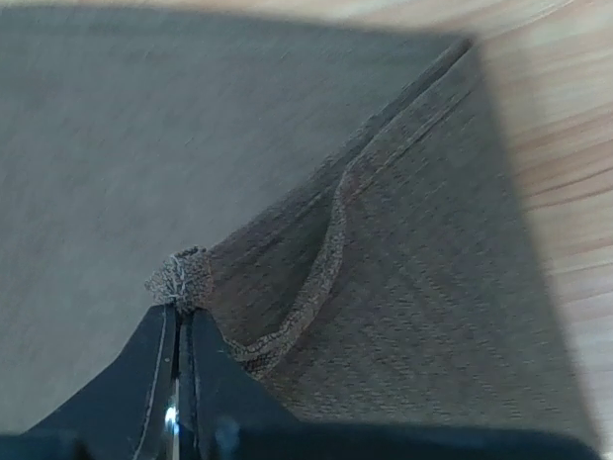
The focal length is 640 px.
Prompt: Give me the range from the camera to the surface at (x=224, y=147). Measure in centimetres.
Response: approximately 29.1 cm

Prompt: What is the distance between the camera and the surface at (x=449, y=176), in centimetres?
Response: approximately 24.6 cm

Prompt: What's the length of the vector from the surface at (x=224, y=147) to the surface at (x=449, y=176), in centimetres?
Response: approximately 10.0 cm

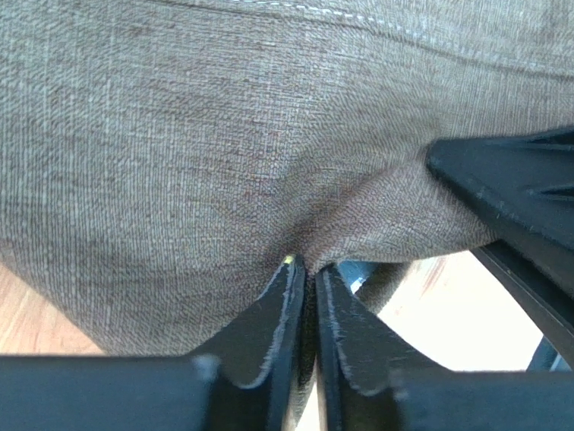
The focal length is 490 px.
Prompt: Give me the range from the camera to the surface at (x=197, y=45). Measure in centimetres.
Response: approximately 13.1 cm

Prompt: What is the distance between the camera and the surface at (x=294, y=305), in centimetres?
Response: approximately 10.8 cm

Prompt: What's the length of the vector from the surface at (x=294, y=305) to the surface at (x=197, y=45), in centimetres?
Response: approximately 7.3 cm

